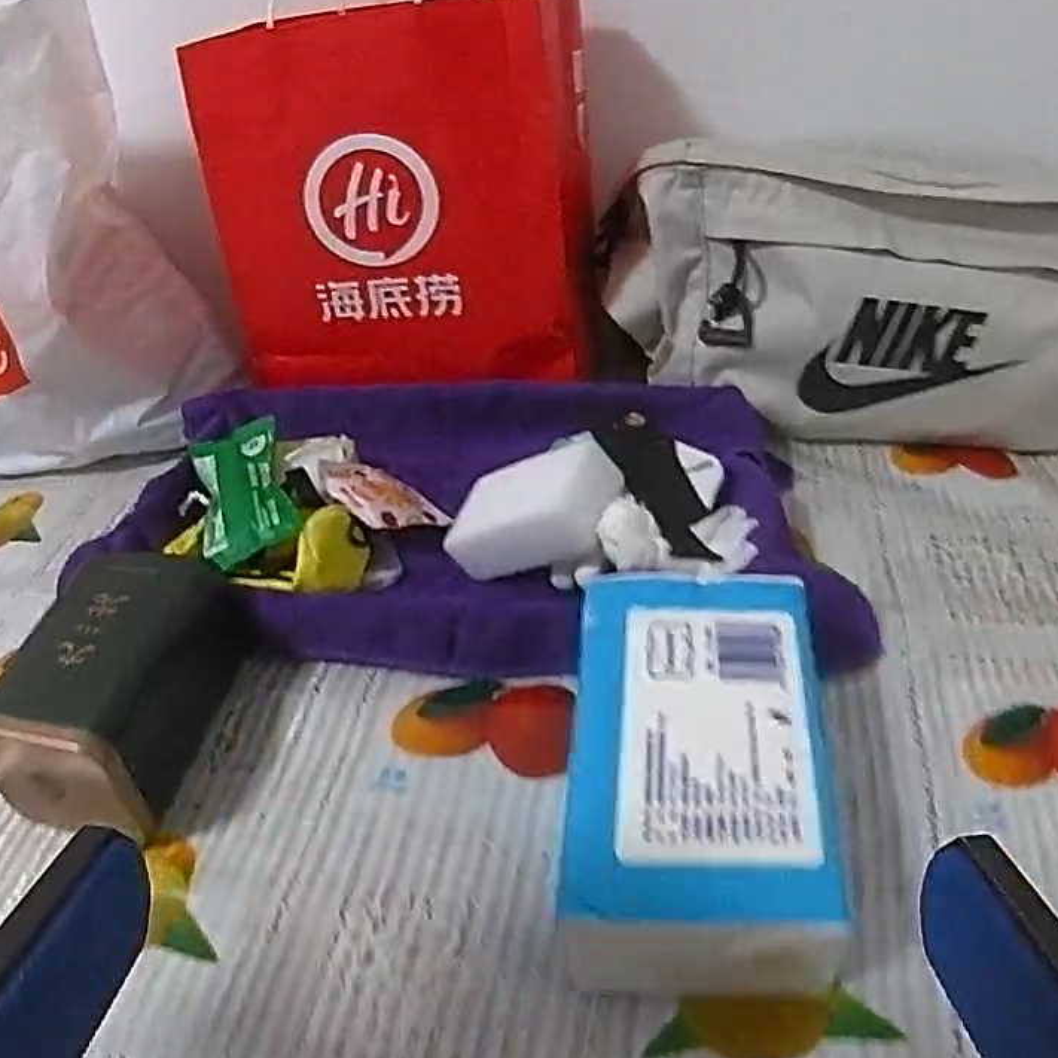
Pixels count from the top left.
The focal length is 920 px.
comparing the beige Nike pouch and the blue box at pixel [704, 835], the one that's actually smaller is the blue box.
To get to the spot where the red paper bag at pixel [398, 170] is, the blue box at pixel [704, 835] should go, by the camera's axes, 5 in to the left, 13 in up and 9 in forward.
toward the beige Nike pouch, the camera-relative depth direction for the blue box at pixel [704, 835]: farther
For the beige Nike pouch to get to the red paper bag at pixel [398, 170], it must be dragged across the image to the left.
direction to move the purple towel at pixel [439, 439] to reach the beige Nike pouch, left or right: right
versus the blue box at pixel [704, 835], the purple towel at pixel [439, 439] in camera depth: farther
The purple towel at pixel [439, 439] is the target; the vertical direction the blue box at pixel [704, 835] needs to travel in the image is up.
